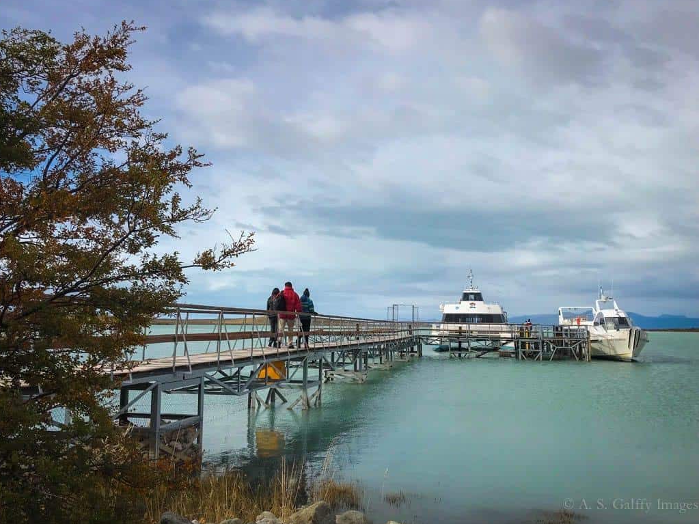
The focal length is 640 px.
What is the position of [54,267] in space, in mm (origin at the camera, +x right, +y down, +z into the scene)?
(-2403, 45, 5168)

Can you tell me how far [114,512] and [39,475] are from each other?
74 cm

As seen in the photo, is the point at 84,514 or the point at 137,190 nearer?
the point at 84,514

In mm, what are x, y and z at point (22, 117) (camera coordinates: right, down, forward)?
(-2835, -1257, 5512)

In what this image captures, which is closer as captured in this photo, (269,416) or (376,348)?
(269,416)

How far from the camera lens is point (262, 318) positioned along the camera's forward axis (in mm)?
20145

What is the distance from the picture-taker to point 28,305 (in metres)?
5.12

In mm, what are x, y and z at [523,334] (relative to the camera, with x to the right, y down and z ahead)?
(14650, 6096, 53665)

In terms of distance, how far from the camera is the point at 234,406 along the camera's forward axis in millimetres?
23202

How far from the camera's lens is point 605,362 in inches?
1857

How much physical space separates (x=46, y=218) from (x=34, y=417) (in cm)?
165

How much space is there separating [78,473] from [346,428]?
553 inches

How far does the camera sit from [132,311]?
18.6 feet

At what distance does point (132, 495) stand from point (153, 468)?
52 centimetres

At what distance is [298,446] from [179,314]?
21.2ft

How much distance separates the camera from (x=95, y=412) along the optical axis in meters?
5.33

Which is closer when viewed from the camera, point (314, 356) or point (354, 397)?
point (314, 356)

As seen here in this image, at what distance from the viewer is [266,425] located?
62.7ft

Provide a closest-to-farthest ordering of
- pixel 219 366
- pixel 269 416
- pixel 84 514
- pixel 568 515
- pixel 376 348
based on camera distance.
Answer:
pixel 84 514
pixel 568 515
pixel 219 366
pixel 269 416
pixel 376 348

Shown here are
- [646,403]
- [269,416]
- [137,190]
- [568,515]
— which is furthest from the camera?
[646,403]

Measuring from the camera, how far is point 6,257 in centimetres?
534

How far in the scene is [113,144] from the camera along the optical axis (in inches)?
270

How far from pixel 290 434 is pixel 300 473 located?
4.83m
